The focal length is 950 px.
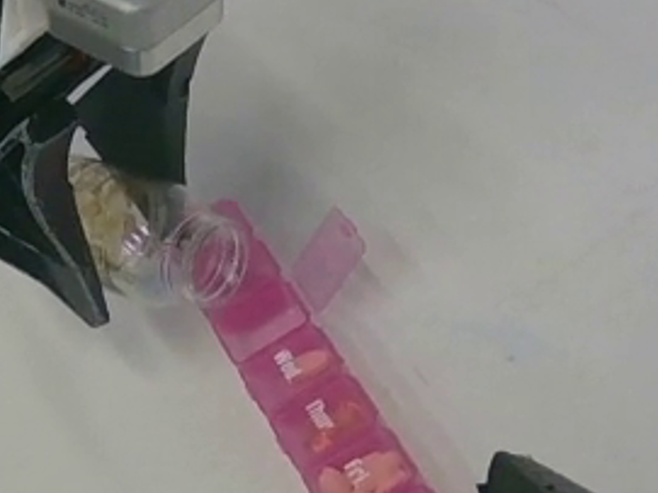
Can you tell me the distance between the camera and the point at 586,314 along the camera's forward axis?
395 mm

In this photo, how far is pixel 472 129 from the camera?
466mm

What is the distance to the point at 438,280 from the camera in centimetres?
42.1

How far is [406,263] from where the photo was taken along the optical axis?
430 millimetres

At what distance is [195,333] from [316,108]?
138 millimetres

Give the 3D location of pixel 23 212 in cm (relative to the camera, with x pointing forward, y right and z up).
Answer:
(35.1, -11.5, 1.3)

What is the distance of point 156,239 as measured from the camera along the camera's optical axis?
36.5 centimetres

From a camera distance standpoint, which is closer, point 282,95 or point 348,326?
point 348,326

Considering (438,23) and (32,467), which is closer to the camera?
(32,467)

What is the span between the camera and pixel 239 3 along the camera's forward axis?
1.845ft

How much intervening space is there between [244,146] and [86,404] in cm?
15.7

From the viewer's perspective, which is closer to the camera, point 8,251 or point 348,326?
point 8,251

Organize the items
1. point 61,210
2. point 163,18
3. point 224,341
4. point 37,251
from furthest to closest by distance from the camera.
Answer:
1. point 224,341
2. point 37,251
3. point 61,210
4. point 163,18

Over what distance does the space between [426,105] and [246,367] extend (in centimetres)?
16.7

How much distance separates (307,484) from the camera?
0.357m

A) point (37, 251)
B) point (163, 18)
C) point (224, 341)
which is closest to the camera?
point (163, 18)

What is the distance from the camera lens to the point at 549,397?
0.378 metres

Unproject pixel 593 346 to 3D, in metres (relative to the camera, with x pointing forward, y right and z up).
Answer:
(0.387, 0.104, -0.040)

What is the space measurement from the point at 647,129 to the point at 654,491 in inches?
6.64

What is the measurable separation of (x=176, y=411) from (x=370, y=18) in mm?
241

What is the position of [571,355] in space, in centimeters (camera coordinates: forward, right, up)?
(38.6, 9.5, -4.4)

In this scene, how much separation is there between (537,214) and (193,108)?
19.8 cm

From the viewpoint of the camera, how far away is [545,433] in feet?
1.212
